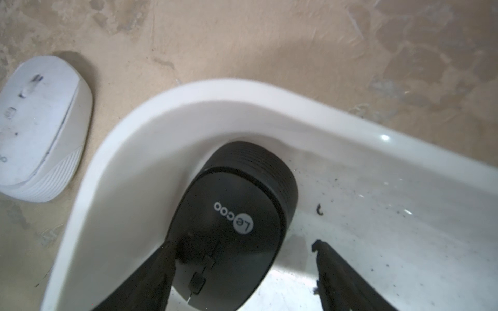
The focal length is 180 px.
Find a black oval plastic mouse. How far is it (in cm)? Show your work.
Position in the image: (230, 221)
Endpoints: (179, 204), (278, 250)
Span in the image = sqrt((278 - 179)**2 + (250 - 204)**2) = 109 px
Actual span ~ 5.4 cm
Distance from the camera = focal length * actual span / span in the image = 180 * 5.4 / 109 = 8.9 cm
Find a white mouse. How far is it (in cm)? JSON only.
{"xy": [45, 95], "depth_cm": 11.5}
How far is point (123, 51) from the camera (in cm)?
13.1
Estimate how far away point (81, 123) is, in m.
0.126
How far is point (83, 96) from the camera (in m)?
0.123
